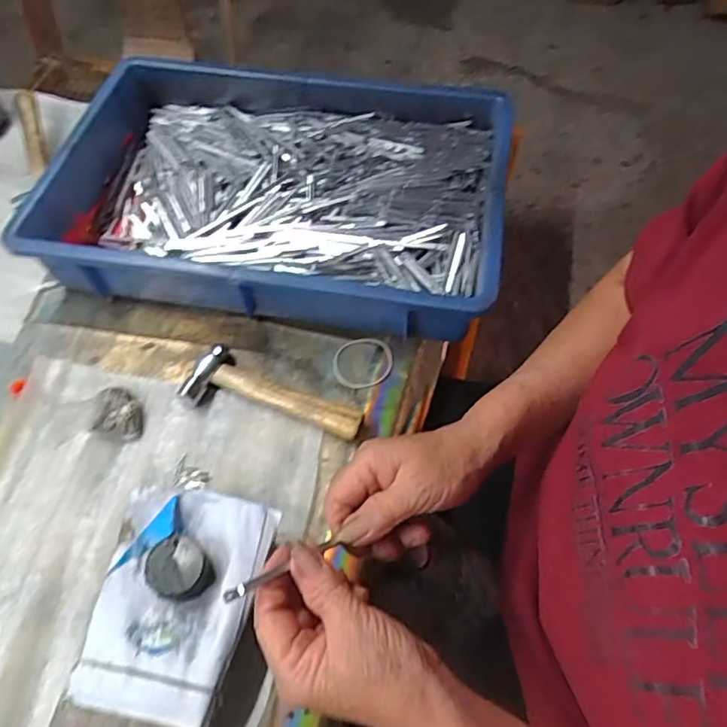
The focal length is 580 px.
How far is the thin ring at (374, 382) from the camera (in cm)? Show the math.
Endpoints: (332, 364), (393, 364)
Actual span ≈ 5.6 cm
Apparent span = 393 - 332 = 61 px
Depth = focal length · actual span / apparent span = 580 · 5.6 / 61 = 53.2 cm
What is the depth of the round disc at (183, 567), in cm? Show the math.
Endpoints: (143, 568), (214, 568)
Actual span ≈ 4.6 cm
Apparent span = 214 - 143 = 71 px
Depth = focal length · actual span / apparent span = 580 · 4.6 / 71 = 37.6 cm
